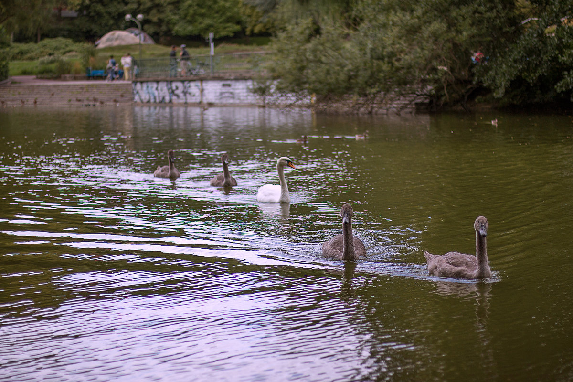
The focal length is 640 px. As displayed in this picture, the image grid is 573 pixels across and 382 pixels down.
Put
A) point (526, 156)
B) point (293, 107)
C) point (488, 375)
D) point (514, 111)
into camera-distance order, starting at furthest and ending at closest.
point (293, 107) → point (514, 111) → point (526, 156) → point (488, 375)

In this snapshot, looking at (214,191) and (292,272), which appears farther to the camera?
(214,191)

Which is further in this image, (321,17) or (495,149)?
(321,17)

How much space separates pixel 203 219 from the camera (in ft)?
37.7

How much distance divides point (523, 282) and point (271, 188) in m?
6.20

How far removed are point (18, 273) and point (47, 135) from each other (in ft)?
65.8

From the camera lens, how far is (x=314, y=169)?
55.8ft

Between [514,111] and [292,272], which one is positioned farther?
[514,111]

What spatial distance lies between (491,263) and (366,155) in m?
10.6

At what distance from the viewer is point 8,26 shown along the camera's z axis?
57.1m

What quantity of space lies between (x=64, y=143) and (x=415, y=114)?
1862 cm

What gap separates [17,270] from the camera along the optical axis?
8719mm

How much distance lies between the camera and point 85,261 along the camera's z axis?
9.06 m

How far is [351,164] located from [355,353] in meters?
11.8

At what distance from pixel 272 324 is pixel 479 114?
1080 inches

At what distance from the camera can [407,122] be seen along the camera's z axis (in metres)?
29.9

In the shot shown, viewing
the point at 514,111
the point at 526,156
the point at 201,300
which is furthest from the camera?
the point at 514,111

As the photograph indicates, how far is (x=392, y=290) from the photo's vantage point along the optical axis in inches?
300

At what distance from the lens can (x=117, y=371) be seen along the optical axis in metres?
5.68

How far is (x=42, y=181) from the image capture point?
1565cm

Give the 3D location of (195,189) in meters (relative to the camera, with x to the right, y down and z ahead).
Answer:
(-2.09, -0.04, 14.71)

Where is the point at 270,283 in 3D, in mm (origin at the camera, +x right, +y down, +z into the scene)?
(-203, 1144, 7891)

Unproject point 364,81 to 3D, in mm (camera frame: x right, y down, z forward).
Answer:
(3943, -5534, 32344)
